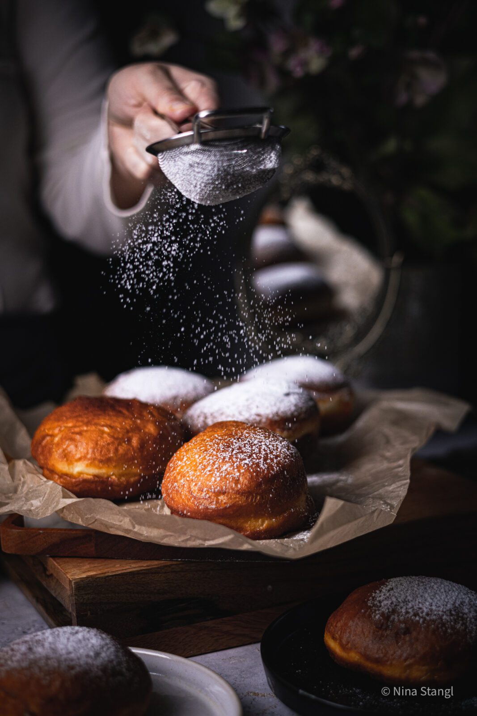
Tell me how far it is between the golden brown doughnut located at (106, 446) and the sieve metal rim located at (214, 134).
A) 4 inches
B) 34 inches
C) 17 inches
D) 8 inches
D
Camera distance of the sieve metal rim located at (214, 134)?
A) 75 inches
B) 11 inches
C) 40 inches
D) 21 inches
D
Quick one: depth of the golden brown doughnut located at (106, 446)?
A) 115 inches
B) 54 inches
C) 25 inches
C
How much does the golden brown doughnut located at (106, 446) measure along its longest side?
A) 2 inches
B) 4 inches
B
